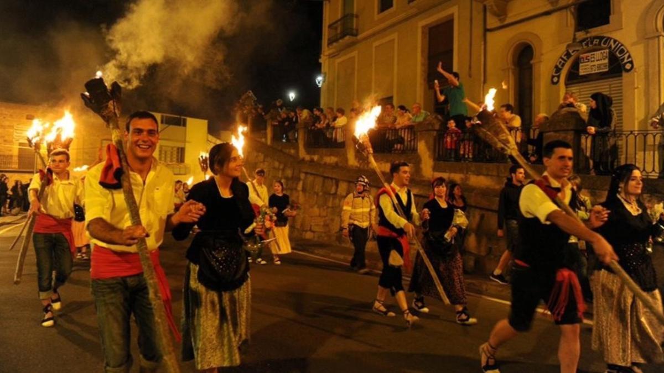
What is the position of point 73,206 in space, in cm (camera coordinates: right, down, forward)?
(-343, 27, 604)

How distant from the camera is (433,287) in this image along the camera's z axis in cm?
620

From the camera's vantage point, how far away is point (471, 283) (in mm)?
8102

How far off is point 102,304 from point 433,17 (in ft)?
51.4

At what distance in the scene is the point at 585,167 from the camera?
8609 mm

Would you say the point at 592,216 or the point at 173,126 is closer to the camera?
the point at 592,216

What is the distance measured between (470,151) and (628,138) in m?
3.45

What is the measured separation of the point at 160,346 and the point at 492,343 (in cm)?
284

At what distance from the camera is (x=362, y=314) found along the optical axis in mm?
6223

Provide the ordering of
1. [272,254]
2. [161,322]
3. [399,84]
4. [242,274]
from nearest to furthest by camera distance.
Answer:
[161,322] → [242,274] → [272,254] → [399,84]

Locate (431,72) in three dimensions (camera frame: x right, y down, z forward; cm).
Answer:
(365, -419, 1667)

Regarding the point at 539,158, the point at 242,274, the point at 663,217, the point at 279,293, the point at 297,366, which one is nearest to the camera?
the point at 242,274

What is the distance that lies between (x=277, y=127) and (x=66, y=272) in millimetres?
13548

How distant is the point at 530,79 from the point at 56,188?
40.7 ft

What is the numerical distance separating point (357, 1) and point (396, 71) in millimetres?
4699

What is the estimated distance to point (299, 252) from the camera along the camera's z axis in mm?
12367

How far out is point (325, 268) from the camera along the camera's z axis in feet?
32.5

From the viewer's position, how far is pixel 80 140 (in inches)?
1515

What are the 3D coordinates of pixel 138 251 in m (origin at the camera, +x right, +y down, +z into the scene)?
(-1.19, 0.40, 2.80)

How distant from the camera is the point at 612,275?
173 inches

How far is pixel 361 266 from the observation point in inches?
372

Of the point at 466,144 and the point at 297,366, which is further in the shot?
the point at 466,144

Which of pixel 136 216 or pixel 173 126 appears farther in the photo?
pixel 173 126
